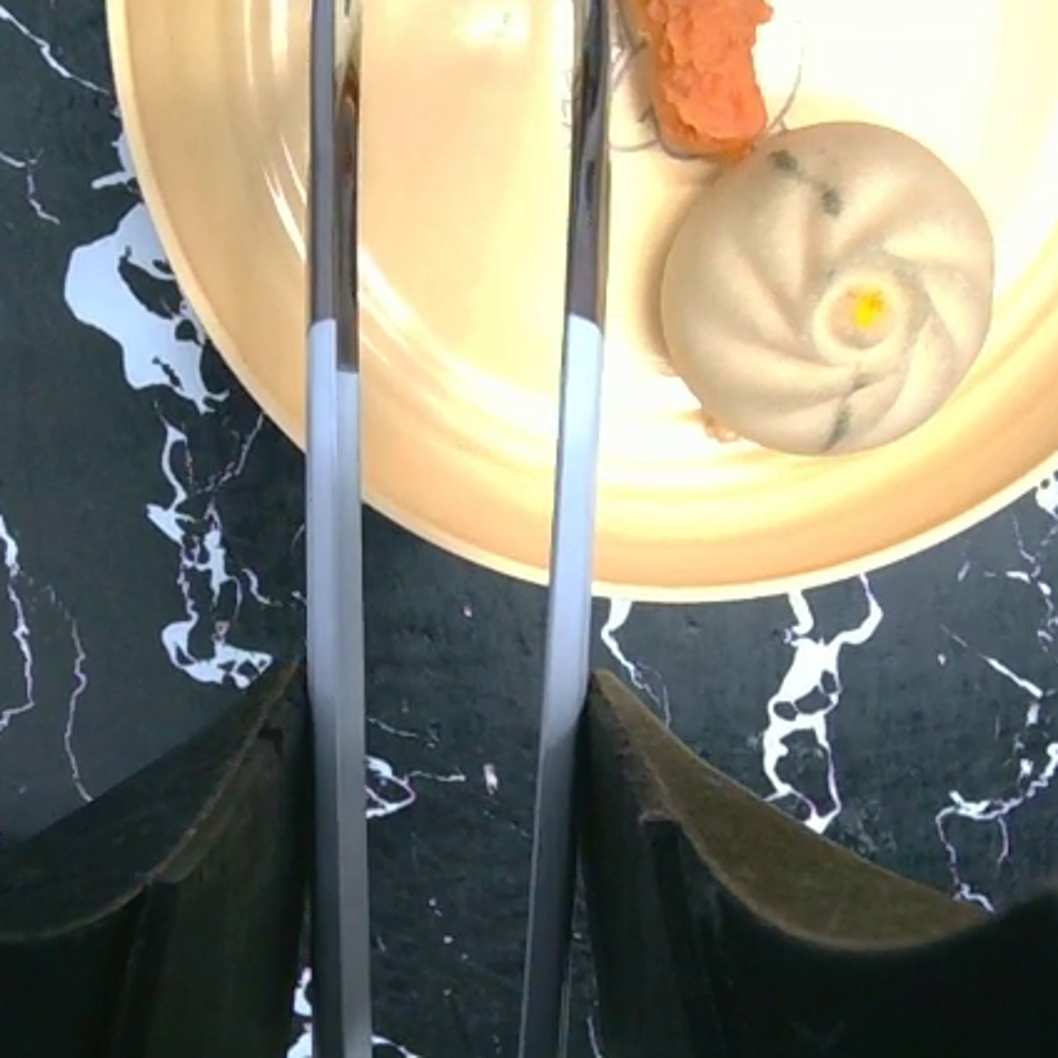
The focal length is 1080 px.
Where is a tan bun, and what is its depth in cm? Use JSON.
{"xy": [829, 260], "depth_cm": 17.5}
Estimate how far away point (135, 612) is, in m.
0.241
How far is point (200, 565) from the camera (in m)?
0.237
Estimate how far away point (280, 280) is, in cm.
20.0
